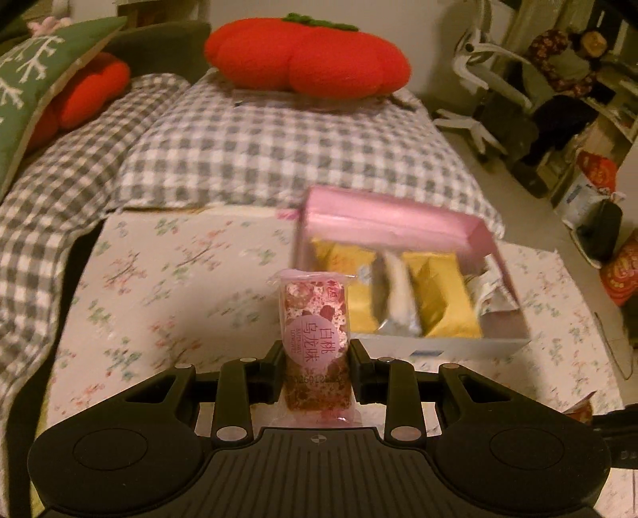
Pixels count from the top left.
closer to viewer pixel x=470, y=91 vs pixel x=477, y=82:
Pixel x=477, y=82.
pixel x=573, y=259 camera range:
1102 millimetres.
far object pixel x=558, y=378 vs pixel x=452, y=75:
Pixel x=452, y=75.
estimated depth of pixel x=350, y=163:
370 millimetres.
